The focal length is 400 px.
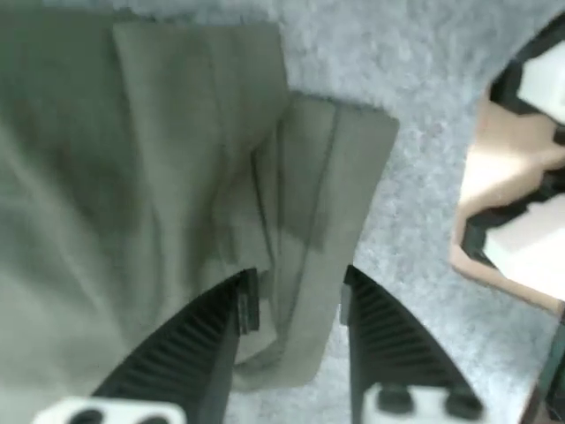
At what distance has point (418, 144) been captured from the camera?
12.5cm

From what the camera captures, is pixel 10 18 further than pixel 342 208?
No

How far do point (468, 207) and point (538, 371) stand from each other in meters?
0.104

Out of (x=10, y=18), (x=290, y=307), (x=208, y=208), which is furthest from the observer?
(x=290, y=307)

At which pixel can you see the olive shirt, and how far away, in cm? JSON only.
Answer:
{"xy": [132, 176], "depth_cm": 12.4}

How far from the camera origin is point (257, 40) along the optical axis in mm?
108

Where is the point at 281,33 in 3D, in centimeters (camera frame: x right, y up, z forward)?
(0.0, 4.8, 10.7)

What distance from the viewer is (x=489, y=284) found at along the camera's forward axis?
0.527ft

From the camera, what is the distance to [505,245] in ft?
0.445

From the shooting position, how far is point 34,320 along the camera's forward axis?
145 millimetres

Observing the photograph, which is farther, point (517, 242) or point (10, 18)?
point (517, 242)

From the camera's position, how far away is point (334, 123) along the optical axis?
121mm

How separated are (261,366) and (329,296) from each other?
44mm

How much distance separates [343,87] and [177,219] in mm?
66

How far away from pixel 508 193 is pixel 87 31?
141mm

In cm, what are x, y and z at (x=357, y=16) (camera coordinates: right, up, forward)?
(2.0, 5.2, 10.6)

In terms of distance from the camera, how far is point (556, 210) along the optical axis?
0.430 ft

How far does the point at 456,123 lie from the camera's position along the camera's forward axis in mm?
122
